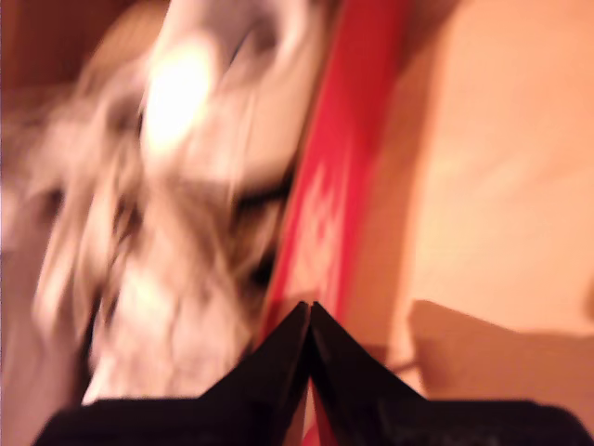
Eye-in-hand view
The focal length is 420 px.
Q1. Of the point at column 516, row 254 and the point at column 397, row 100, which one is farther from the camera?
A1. Of the point at column 397, row 100 and the point at column 516, row 254, the more distant from the viewpoint is the point at column 397, row 100.

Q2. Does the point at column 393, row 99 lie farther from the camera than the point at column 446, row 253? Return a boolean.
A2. true

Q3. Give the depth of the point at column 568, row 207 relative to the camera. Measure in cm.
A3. Relative to the camera, the point at column 568, row 207 sits at a depth of 19.1 centimeters.

